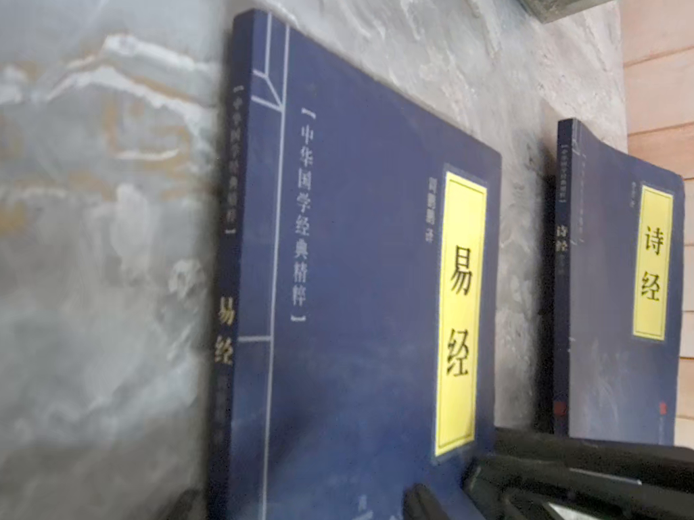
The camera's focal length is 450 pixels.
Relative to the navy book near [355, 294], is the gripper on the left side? yes
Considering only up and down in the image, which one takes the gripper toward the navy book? up
